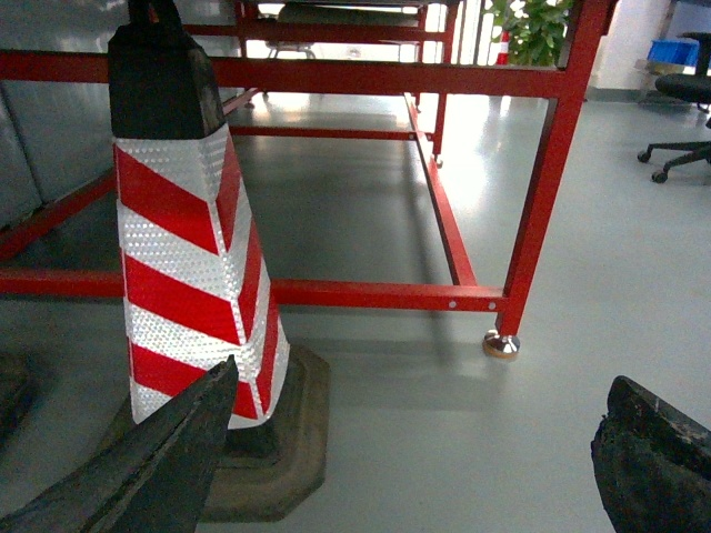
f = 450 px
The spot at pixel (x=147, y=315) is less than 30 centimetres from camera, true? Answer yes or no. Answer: no
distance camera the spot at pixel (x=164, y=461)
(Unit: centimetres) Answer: It's about 7.2 centimetres away.
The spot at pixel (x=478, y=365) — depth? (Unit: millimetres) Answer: Roughly 953 millimetres from the viewpoint.
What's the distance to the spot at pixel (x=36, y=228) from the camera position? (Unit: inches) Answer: 45.4 inches or so.
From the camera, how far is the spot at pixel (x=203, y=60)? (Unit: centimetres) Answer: Roughly 50.0 centimetres from the viewpoint.
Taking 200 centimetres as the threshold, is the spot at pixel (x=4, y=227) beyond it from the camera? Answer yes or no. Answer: no
